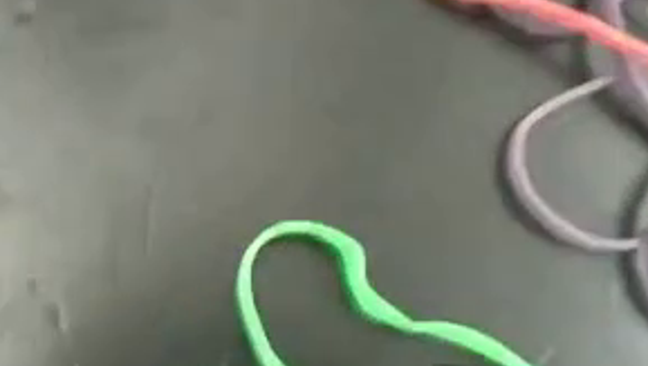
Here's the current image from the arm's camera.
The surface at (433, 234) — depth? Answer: 5.4 inches
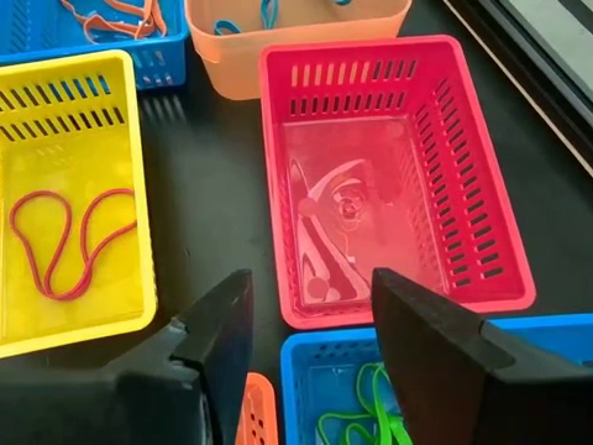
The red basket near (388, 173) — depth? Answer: 10.3 inches
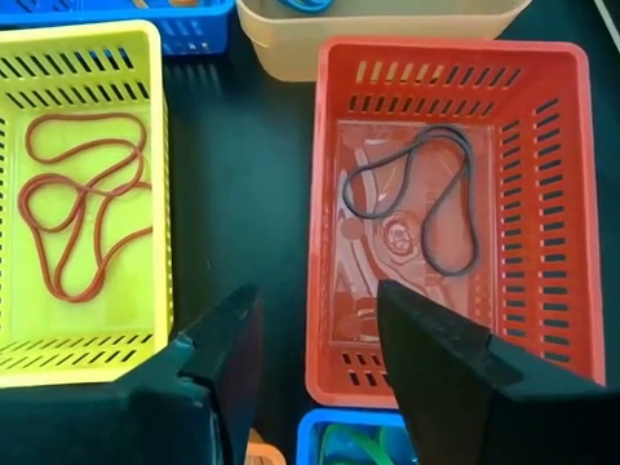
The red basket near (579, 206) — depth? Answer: 7.1 inches
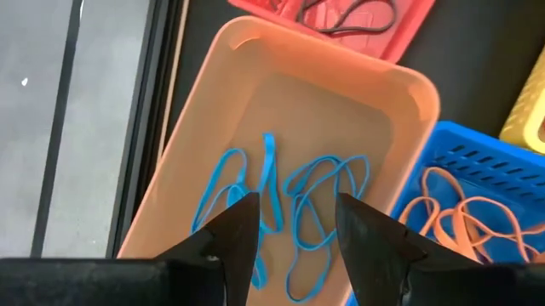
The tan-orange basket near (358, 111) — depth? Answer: 7.8 inches
